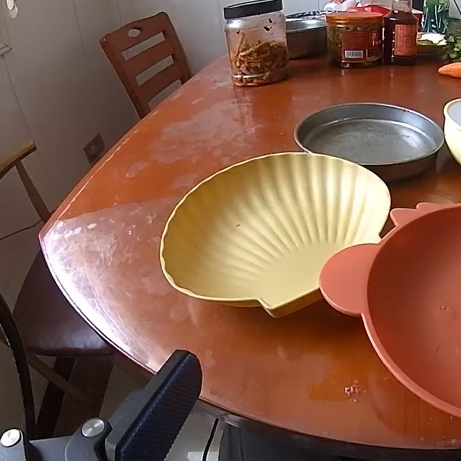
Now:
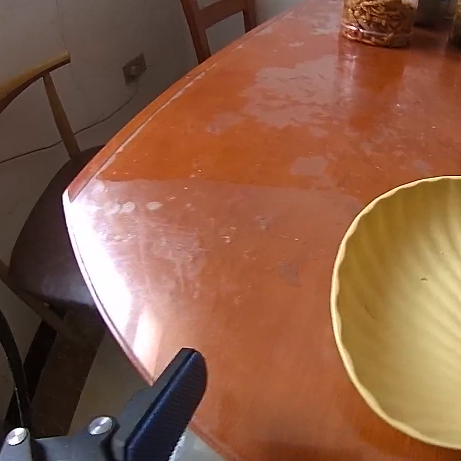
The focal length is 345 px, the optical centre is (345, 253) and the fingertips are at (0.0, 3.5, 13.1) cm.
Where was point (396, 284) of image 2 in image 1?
[217, 229]
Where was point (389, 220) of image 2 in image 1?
[211, 194]
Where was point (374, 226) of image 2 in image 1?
[200, 199]
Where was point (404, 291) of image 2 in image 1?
[222, 233]
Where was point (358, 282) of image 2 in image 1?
[188, 233]
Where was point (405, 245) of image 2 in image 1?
[225, 206]
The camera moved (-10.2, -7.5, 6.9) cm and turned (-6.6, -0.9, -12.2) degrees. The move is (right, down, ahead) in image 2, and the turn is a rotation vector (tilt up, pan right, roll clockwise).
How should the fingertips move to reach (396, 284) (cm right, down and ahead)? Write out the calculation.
Same point in image 1: (217, 229)
Lens distortion: small
Corrected for the turn = (217, 229) rotated by (6.6, 0.9, 12.2) degrees = (233, 163)
Shift in x = 233 - 396 = -163 px
Pixels from centre = 233 - 345 = -112 px
Depth = (focal length × move right - pixels from centre × move ahead) / shift = (345 × (-10.2) - (-112) × 6.9) / (-163) = (-3519 - (-772.8)) / (-163) = -2746.2 / (-163) = 16.8 cm
Right of the camera = (x - centre x) × depth / focal length = (396 - 345) × 16.8 / 345 = 2.5 cm
Down from the camera = (y - centre y) × depth / focal length = (284 - 253) × 16.8 / 345 = 1.5 cm
Offset = (right, down, depth) - fingertips = (2.5, 1.5, 16.8) - (0.0, 3.5, 13.1) = (2.5, -2.0, 3.7) cm
Is that point where the fingertips would close? no
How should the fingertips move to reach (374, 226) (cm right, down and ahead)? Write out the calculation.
Same point in image 1: (200, 199)
Lens distortion: too large to triangulate
Depth by eye ≈ 15.8 cm
Right of the camera = (x - centre x) × depth / focal length = (374 - 345) × 15.8 / 345 = 1.3 cm
Down from the camera = (y - centre y) × depth / focal length = (226 - 253) × 15.8 / 345 = -1.2 cm
Offset = (right, down, depth) - fingertips = (1.3, -1.2, 15.8) - (0.0, 3.5, 13.1) = (1.3, -4.7, 2.7) cm
Is that point where the fingertips would close? no
